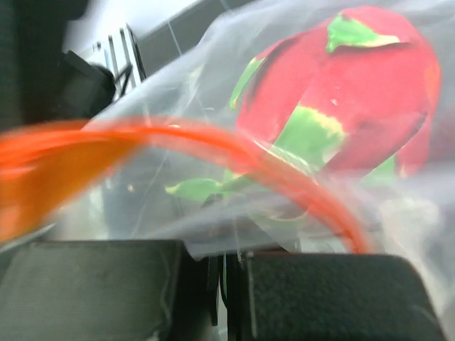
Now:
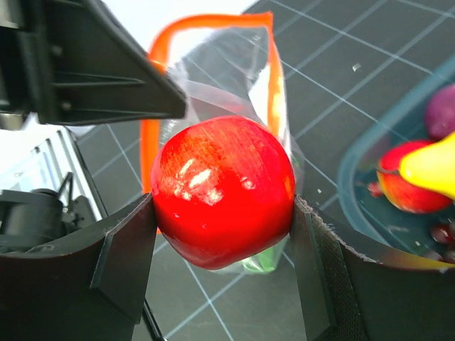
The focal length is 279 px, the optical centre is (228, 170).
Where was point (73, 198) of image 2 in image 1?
[126, 95]
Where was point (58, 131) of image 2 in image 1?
[121, 31]
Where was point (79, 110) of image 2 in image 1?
out of view
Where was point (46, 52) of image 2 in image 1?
out of view
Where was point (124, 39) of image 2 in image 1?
out of view
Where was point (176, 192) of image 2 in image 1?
moved
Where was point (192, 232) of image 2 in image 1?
out of view
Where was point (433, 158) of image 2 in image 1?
out of view
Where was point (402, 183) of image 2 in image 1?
out of view
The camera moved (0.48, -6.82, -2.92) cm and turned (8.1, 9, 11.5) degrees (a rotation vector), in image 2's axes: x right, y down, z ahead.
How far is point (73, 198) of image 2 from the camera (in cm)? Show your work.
In image 1: (126, 95)
Lens distortion: small
With the camera's turn undone = (126, 95) rotated by (-8.1, -9, -11.5) degrees = (66, 159)
Parallax in y = 159 - 198 = -39 px
Pixels from centre = 159 - 170 = -11 px
Depth = (focal length · move down - pixels from centre · move ahead) / parallax = (279 · (-6.82) - (-11) · (-2.92)) / (-39) = (-1902.78 - 32.12) / (-39) = -1934.9 / (-39) = 49.6 cm
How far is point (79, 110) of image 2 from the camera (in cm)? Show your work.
In image 1: out of view, so can't triangulate
Depth ≈ 16.2 cm
